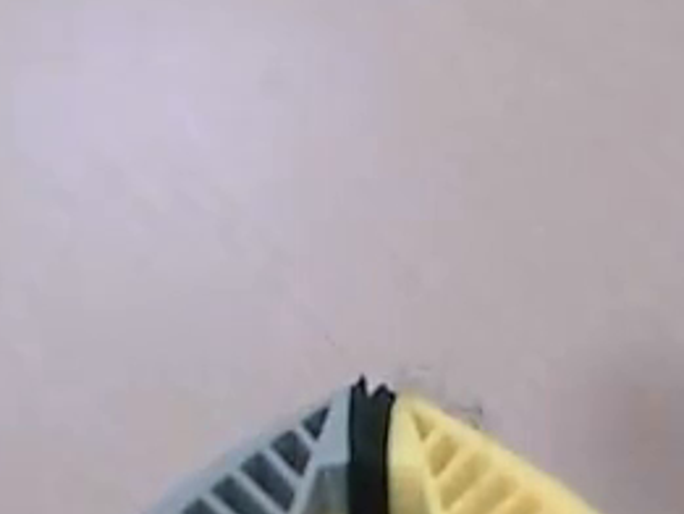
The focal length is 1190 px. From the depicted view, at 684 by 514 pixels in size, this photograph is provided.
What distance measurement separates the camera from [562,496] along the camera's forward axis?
0.106 metres

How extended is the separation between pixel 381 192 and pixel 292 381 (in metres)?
0.030

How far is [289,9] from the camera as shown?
165 millimetres

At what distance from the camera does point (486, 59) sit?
0.158m

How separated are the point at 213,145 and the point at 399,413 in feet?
0.197

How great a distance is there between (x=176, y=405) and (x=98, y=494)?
1.8 cm

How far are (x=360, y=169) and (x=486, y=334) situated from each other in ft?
0.093

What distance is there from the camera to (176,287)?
0.172 m

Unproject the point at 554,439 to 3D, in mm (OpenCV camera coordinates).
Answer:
(29, 25, 160)

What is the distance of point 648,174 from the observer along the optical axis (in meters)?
0.154

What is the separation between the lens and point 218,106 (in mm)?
168

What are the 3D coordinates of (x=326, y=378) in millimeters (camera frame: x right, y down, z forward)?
(-2, 17, 168)

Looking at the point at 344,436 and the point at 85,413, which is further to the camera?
the point at 85,413

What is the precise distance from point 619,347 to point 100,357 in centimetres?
7.5

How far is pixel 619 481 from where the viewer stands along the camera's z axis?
15.8 centimetres

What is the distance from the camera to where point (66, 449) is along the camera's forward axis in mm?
179

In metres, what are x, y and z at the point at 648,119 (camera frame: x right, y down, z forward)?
(0.040, -0.018, 0.153)

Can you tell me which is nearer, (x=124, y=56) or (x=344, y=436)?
(x=344, y=436)

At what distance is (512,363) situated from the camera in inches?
6.33
